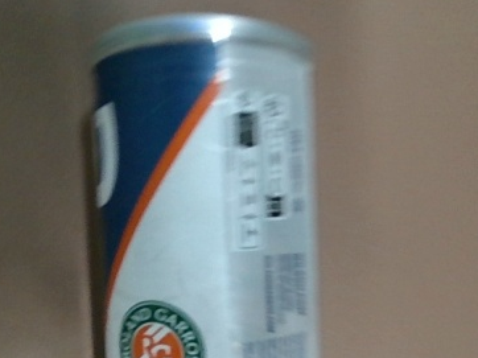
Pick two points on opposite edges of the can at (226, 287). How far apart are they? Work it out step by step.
Actual span ≈ 6.8 cm
Edge pixels: (106, 291), (316, 285)
Span in the image = √((316 − 106)² + (291 − 285)²) = 210 px
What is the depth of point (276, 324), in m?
0.158
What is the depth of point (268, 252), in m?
0.156
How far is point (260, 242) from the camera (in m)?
0.154
